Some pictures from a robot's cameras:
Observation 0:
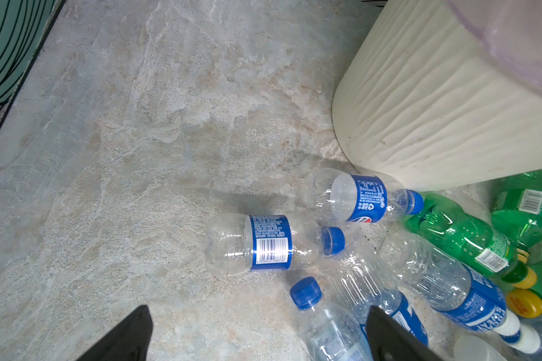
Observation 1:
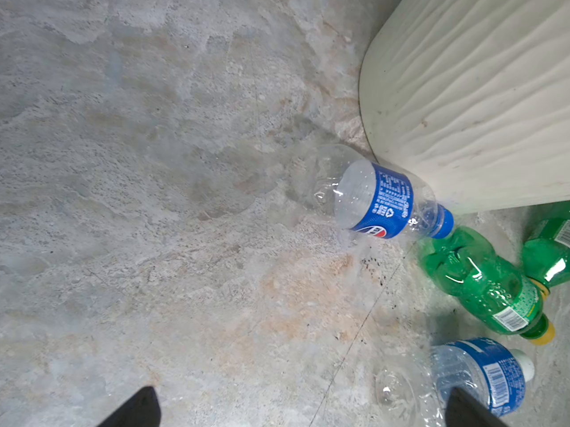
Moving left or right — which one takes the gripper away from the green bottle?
left

